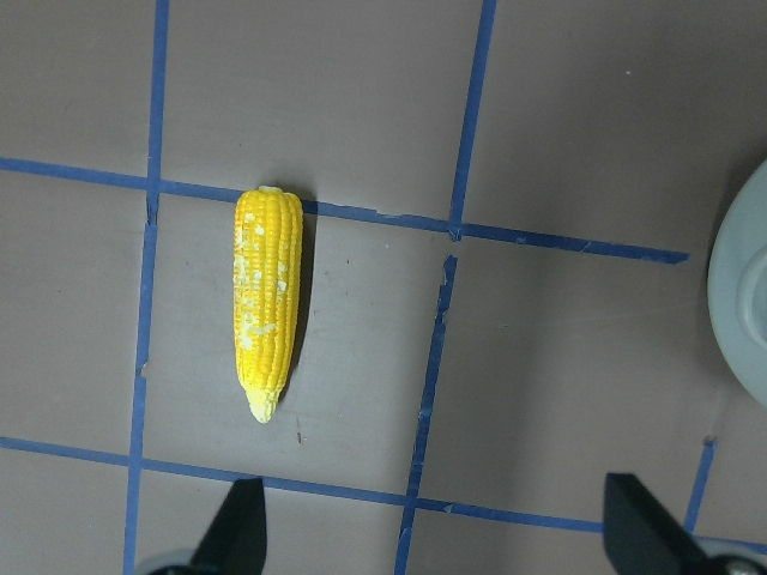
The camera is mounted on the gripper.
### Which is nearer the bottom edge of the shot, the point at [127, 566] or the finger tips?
the point at [127, 566]

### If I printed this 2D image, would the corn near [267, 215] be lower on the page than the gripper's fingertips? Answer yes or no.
no

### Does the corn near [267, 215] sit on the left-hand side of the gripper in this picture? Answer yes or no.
yes

